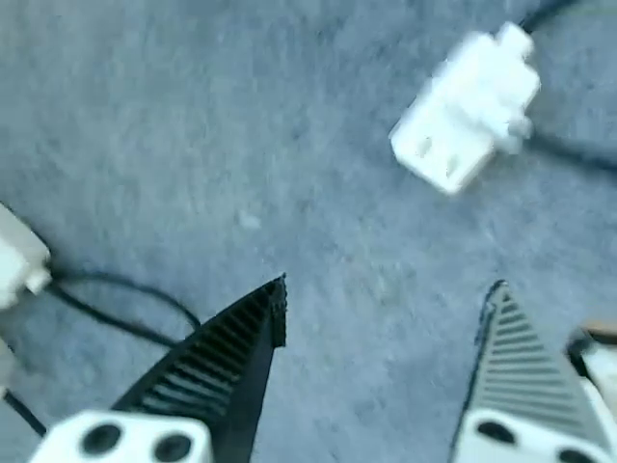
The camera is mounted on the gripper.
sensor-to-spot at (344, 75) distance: 170 mm
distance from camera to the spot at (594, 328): 207 mm
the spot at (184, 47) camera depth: 172 mm
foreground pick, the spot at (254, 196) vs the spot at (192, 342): the spot at (192, 342)
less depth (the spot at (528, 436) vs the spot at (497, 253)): the spot at (528, 436)
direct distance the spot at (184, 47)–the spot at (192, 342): 122 mm
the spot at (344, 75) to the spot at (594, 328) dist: 165 mm
